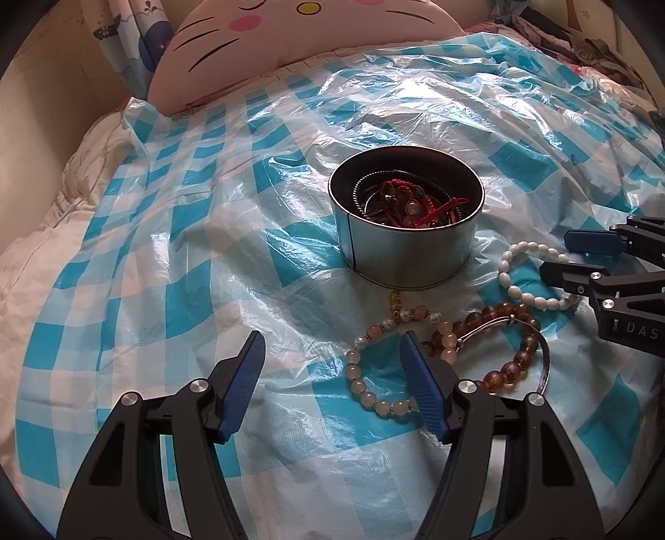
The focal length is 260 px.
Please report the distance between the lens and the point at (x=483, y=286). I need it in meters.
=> 0.138 m.
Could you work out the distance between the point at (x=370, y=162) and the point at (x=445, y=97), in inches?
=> 8.9 in.
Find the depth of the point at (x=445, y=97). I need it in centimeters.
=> 26.8 cm.
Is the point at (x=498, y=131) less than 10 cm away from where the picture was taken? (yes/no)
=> No.
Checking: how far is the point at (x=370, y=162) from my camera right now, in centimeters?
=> 17.4 cm.
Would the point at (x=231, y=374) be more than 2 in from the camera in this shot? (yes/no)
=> Yes.
